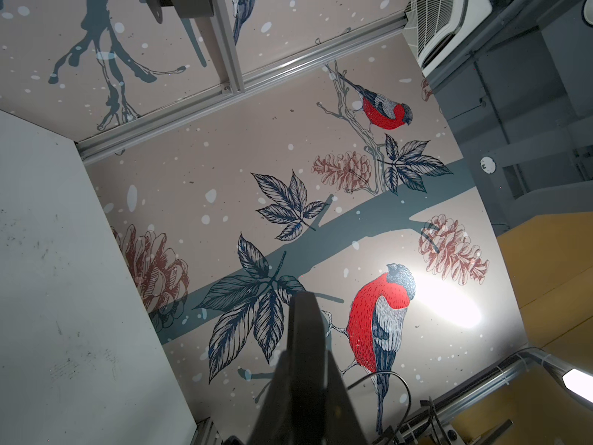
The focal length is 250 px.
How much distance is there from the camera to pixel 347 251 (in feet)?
2.283

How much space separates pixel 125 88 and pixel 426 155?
2.525 feet

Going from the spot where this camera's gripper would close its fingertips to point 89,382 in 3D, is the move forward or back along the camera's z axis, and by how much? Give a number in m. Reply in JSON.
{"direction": "forward", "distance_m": 0.309}

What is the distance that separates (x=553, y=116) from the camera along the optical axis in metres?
2.087

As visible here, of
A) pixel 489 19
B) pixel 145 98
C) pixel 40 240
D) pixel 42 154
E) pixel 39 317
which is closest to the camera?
pixel 39 317

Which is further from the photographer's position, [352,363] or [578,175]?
[578,175]

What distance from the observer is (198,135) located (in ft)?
2.262

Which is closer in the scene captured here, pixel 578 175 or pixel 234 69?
pixel 234 69

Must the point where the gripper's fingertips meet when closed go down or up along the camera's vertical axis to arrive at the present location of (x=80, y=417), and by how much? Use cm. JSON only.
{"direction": "down", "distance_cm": 21.0}

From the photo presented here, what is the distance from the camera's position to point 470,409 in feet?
2.585

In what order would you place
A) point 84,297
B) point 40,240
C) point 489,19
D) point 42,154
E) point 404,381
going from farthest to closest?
point 489,19
point 404,381
point 42,154
point 84,297
point 40,240

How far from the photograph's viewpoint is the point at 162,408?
1.759ft

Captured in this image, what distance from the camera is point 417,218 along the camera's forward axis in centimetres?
70.5

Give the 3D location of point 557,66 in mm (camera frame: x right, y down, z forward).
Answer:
(1647, -921, 1501)

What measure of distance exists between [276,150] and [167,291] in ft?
1.507

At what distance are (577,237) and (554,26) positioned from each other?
1.216 meters

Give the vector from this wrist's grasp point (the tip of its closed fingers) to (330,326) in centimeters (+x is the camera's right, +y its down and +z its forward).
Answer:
(9.4, 21.9, 60.2)

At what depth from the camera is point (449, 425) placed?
0.710 metres

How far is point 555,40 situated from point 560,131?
0.514m

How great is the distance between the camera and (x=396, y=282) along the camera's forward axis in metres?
0.705

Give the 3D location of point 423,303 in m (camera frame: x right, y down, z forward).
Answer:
(0.367, 0.219, 0.715)

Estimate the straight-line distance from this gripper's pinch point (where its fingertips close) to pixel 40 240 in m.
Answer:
0.532

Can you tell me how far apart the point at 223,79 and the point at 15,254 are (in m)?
0.531

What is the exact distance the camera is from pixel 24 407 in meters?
0.315

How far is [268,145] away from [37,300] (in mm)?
534

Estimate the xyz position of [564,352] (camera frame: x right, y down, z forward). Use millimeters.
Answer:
(926, 418, 842)

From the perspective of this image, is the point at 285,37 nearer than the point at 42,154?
No
